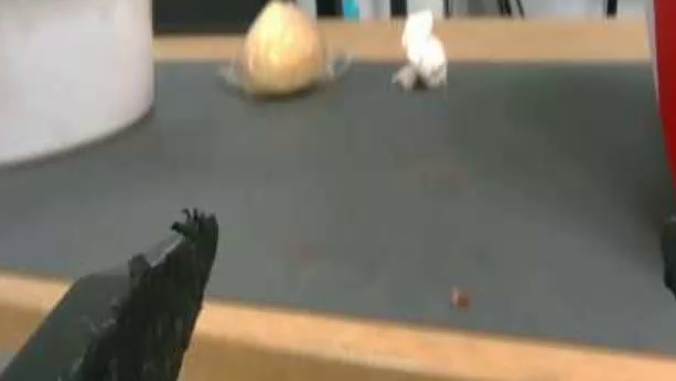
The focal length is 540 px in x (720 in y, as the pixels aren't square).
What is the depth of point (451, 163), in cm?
37.2
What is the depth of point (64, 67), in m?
0.39
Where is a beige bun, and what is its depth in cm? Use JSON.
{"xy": [285, 54], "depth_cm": 48.6}
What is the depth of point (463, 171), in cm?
36.1
